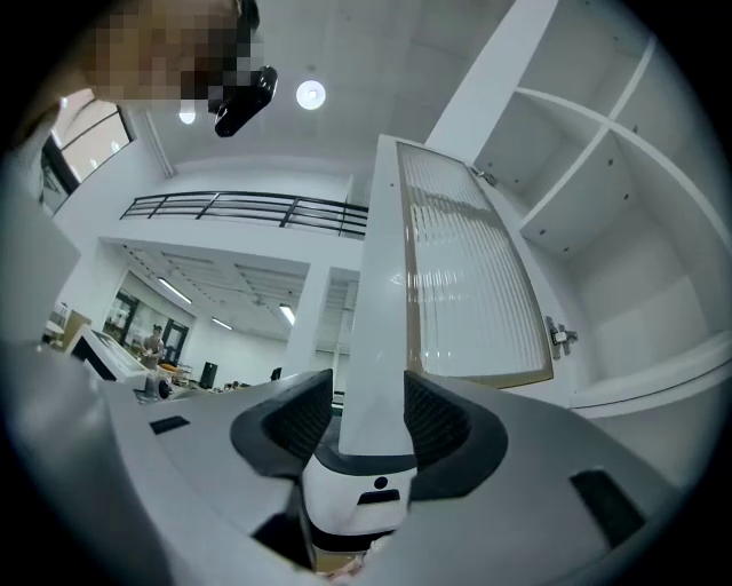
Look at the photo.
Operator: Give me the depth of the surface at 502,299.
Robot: About 183mm from the camera.
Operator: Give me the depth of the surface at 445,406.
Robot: About 68mm from the camera.
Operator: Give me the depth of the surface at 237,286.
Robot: About 2700mm from the camera.
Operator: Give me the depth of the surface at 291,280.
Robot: About 2526mm from the camera.
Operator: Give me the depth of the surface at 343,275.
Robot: About 1875mm from the camera.
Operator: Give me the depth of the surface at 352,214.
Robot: About 2463mm from the camera.
